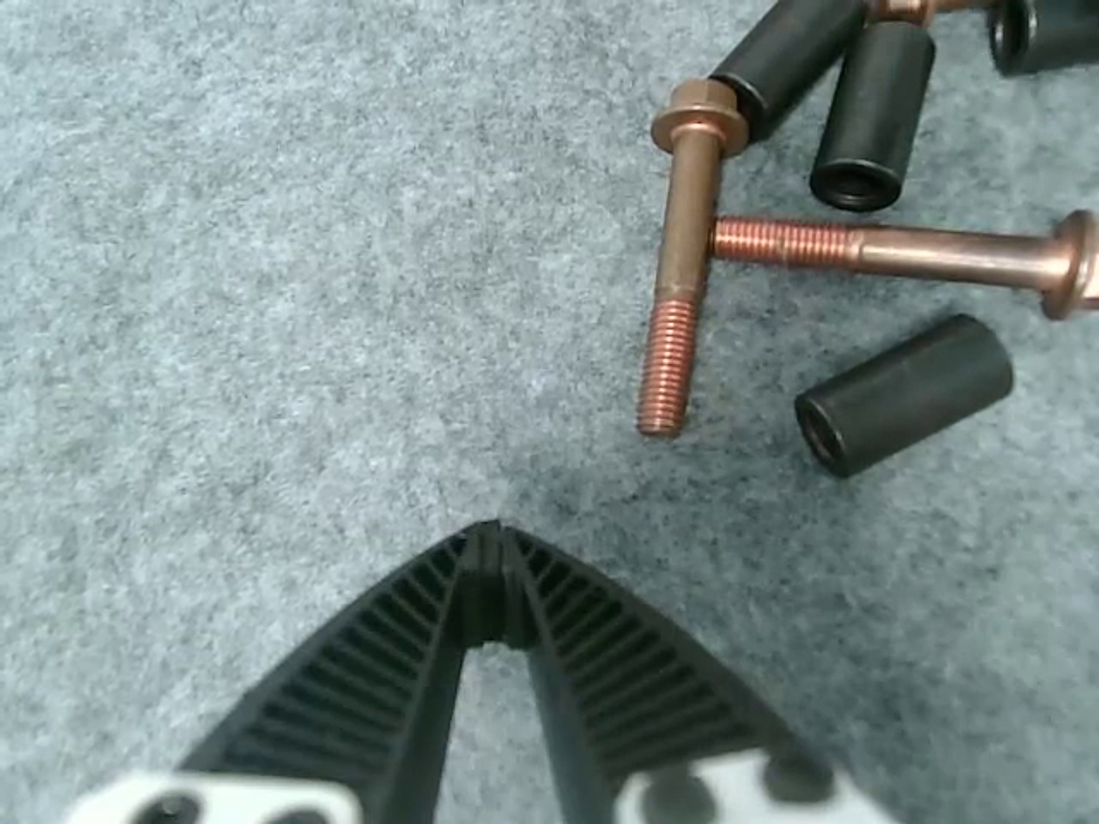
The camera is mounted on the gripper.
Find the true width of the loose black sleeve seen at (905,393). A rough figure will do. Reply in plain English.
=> Roughly 17 millimetres.
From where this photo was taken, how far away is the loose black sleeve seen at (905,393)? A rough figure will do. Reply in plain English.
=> Estimated at 138 millimetres.
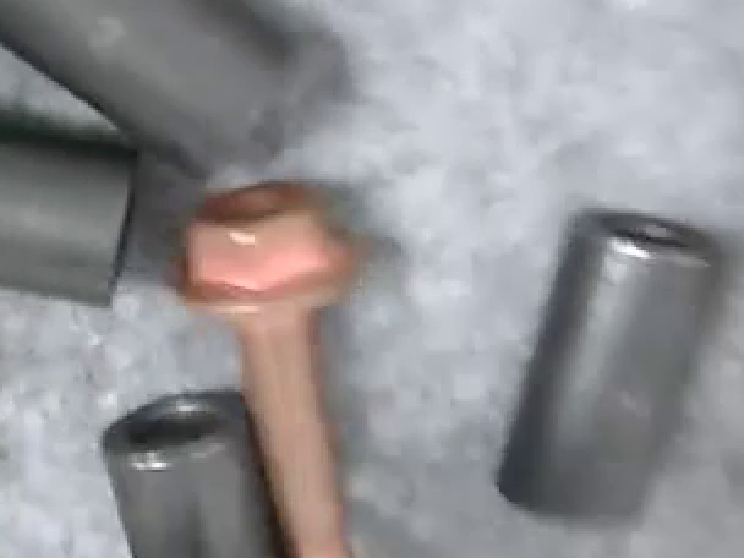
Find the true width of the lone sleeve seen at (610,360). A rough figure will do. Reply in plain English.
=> Roughly 18 millimetres.
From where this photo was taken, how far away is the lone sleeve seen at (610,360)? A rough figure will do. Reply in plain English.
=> Estimated at 126 millimetres.
